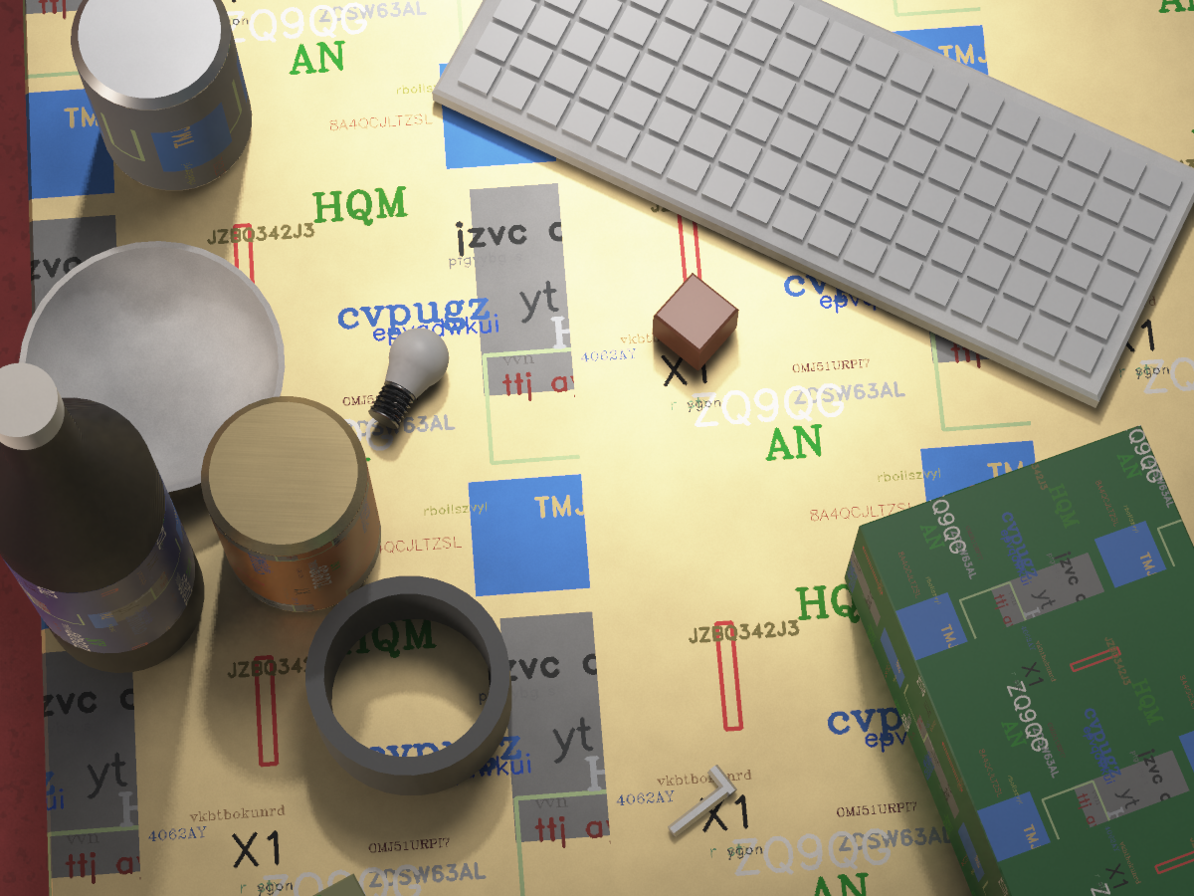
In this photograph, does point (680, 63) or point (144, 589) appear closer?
point (144, 589)

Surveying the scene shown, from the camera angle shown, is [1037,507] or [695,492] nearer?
[1037,507]

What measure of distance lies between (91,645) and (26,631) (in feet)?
2.793

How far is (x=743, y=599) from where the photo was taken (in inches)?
61.56

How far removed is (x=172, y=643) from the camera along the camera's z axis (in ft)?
5.054

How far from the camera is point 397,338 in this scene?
157.8 centimetres

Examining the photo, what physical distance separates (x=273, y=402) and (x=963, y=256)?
35.0cm

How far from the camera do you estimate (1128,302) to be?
1.592 m

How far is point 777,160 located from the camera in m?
1.610

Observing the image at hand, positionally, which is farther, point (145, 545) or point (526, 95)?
point (526, 95)

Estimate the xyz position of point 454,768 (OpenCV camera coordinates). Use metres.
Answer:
(-0.065, 0.145, 1.500)

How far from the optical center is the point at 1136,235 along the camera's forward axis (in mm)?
1602

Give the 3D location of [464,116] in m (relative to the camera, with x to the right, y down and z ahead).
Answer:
(-0.066, -0.163, 1.635)

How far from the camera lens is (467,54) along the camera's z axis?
64.15 inches

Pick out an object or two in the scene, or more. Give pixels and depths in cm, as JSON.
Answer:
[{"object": "can", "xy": [164, 88], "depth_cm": 152.0}, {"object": "bulb", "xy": [409, 373], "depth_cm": 157.0}]

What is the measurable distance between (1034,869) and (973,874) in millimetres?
71

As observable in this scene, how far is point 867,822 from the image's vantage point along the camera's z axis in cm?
153.3

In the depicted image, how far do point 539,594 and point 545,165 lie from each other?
0.217 meters
